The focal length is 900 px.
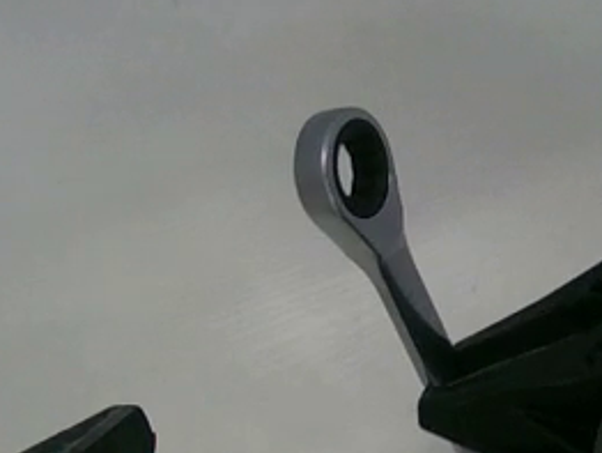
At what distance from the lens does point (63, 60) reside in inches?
17.58

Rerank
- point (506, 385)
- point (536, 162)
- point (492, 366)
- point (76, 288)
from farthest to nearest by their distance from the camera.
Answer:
point (536, 162) > point (76, 288) > point (492, 366) > point (506, 385)

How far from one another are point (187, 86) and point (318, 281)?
0.115 meters

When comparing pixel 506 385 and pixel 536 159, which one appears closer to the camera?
pixel 506 385

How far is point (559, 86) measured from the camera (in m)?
0.527

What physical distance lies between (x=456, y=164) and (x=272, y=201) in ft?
0.352

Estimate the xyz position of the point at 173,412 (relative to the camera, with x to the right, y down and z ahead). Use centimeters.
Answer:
(-5.9, 8.7, 42.1)

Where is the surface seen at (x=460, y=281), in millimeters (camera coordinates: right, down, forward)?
(86, 30, 479)

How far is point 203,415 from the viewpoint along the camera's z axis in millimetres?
424

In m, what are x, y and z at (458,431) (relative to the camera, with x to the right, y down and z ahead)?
(0.045, 0.059, 0.253)

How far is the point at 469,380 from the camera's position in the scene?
0.814 feet

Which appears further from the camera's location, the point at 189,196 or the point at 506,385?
the point at 189,196

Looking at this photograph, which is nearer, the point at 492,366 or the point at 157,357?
the point at 492,366

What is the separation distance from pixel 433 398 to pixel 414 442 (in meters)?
0.205

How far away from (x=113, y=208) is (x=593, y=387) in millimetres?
279

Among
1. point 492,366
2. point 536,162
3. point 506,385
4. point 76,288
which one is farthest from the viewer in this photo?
point 536,162

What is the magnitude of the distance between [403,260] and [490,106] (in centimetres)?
28.2

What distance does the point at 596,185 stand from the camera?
519 millimetres

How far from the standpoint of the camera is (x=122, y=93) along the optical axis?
0.451 meters

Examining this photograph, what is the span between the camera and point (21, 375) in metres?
0.407

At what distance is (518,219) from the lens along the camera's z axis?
498mm

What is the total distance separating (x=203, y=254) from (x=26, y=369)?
9.6cm

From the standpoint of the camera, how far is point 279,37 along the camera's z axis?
481 mm
